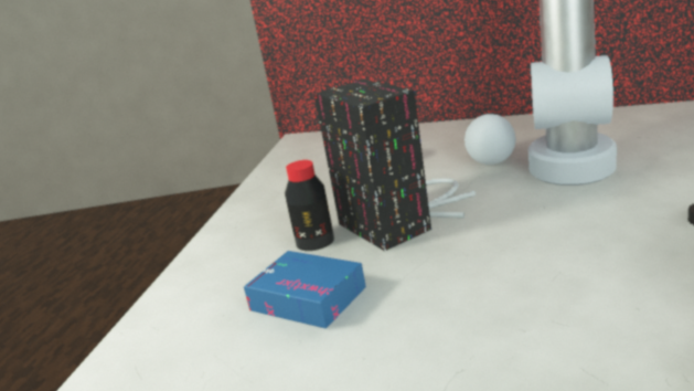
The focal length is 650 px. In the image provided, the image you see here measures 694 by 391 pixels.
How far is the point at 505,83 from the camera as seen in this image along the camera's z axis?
1.009m

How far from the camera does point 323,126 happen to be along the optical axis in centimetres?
71.2

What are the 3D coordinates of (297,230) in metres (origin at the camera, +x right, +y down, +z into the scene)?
(-0.054, 0.038, 0.715)

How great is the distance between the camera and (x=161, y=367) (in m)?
0.570

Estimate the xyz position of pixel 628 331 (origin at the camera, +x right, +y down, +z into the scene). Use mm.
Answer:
(224, 108, 506)

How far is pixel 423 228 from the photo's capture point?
2.330ft

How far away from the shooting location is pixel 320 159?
0.985 metres

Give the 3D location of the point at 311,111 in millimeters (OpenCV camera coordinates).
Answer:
(-60, -144, 1102)

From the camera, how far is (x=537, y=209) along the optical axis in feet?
2.366

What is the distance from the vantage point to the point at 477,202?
762 millimetres

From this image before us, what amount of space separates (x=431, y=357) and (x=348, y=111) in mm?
262

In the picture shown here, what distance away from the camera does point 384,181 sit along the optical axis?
0.665 metres

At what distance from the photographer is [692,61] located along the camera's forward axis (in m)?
0.934
